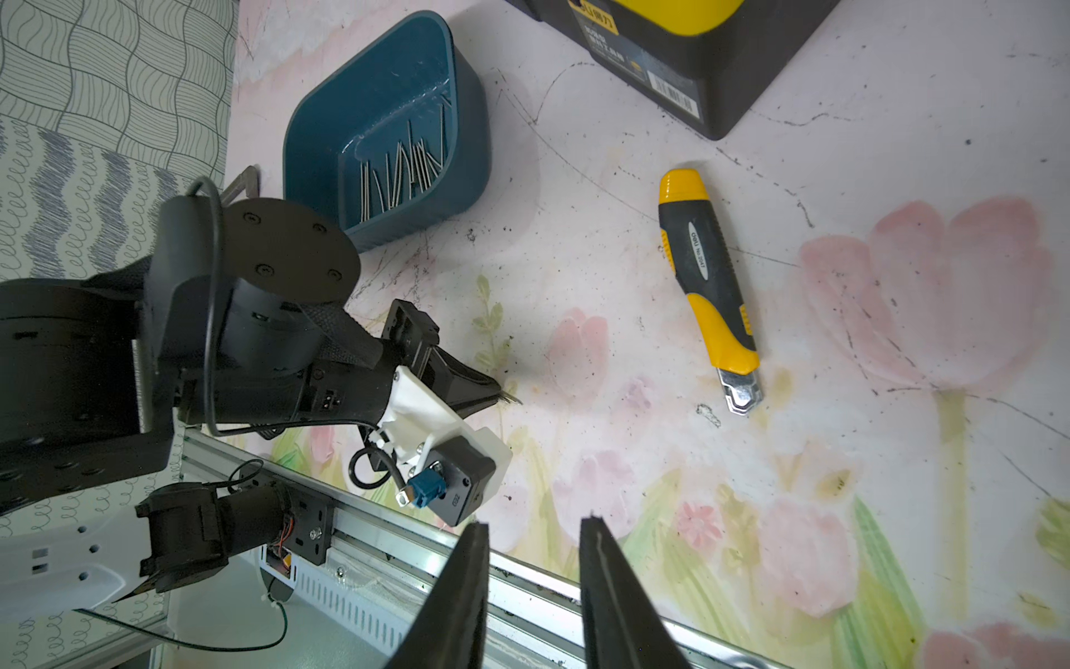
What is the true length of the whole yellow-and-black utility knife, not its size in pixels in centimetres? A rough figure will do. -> 16 centimeters
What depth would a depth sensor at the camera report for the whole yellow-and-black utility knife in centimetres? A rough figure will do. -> 25 centimeters
